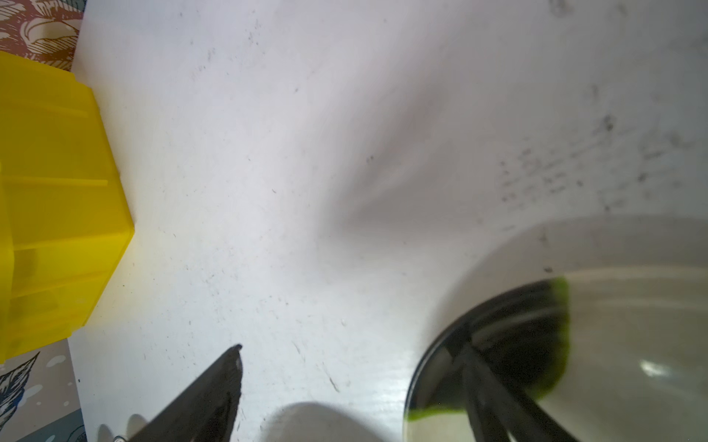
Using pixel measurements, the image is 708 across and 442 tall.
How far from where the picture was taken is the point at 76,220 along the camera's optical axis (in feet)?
0.829

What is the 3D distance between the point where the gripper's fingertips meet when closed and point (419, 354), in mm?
41

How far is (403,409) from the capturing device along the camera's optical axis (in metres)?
0.123

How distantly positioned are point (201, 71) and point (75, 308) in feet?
1.378

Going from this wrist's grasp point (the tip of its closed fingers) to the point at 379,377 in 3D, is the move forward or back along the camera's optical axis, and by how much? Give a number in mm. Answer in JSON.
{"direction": "forward", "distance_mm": 35}

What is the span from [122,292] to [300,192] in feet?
1.145

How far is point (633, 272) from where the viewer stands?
0.078m

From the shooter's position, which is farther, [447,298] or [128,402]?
[128,402]

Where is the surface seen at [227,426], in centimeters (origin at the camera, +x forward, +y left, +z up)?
(8.2, 4.2, -6.5)

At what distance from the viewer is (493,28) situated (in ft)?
0.301

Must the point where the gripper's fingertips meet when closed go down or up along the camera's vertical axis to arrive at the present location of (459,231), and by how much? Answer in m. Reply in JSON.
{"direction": "up", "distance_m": 0.045}

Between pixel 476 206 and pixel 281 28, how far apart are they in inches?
5.68

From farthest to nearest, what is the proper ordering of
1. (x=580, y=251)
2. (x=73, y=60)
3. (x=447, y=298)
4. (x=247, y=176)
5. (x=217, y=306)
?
(x=73, y=60) → (x=217, y=306) → (x=247, y=176) → (x=447, y=298) → (x=580, y=251)

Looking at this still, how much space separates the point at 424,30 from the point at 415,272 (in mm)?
98

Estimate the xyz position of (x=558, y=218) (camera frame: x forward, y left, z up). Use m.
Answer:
(0.086, -0.071, -0.001)

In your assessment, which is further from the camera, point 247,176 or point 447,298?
point 247,176

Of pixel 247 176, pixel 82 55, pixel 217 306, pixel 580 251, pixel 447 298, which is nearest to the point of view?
pixel 580 251

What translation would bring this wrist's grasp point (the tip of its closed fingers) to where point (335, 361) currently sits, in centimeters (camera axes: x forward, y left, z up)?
(5.0, 0.9, -2.8)

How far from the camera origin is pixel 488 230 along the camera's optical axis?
0.098 meters

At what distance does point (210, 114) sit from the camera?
0.192 metres

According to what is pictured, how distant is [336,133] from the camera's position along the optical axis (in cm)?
13.2

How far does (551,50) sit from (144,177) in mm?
341

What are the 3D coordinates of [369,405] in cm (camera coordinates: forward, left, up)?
(13.4, -0.9, -9.5)

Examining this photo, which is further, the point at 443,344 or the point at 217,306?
the point at 217,306

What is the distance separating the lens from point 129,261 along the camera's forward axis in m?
0.308

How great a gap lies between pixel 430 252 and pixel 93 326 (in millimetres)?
587

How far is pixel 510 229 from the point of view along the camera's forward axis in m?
0.094
